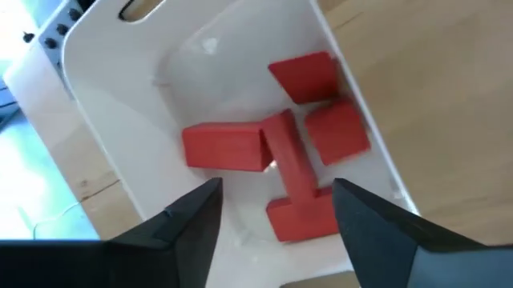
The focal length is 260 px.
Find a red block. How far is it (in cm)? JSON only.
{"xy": [305, 74], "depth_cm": 13.8}
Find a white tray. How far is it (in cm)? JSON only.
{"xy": [166, 71], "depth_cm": 21.4}
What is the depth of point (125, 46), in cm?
16.9
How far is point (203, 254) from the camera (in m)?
0.078
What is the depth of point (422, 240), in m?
0.060
